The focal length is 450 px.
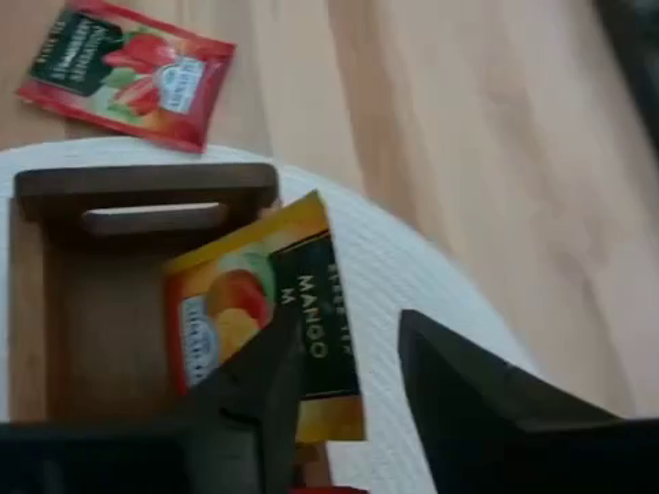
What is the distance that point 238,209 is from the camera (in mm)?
137

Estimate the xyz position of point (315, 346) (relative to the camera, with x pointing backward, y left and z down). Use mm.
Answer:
(-117, 4, 26)

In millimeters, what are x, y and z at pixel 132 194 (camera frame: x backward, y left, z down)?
(-115, 52, -14)

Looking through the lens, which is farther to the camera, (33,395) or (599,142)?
(599,142)

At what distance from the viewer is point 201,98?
19.8 cm

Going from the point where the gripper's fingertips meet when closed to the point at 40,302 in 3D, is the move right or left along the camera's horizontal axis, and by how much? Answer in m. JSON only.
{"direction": "left", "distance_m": 0.077}

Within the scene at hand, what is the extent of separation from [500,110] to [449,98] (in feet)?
0.114

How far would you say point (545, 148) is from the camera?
269 mm

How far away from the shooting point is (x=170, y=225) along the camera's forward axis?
0.143 metres

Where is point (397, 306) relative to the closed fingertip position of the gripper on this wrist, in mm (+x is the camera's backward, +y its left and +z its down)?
(-90, -25, 7)

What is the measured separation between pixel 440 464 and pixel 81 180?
105 mm

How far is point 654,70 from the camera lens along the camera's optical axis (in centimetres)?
31.0

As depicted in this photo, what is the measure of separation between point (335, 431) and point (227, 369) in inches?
1.96

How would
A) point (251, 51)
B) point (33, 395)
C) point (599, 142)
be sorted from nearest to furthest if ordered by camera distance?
point (33, 395) < point (251, 51) < point (599, 142)

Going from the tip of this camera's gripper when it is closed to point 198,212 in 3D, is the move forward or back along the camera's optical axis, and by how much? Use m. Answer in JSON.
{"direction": "forward", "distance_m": 0.034}

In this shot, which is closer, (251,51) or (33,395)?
(33,395)

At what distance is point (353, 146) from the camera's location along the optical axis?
8.69 inches

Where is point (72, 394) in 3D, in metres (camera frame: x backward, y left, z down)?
(-0.136, 0.082, 0.047)

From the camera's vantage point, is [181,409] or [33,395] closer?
[181,409]

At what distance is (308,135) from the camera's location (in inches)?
8.41

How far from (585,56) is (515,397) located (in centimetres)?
32.7

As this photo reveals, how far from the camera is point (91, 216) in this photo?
0.128 m

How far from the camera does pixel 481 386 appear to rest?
0.068 metres

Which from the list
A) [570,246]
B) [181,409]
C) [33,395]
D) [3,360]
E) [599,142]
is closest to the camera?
[181,409]

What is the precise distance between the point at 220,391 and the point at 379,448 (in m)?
0.132

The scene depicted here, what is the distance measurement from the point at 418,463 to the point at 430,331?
114 mm

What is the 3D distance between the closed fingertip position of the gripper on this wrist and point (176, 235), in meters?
0.073
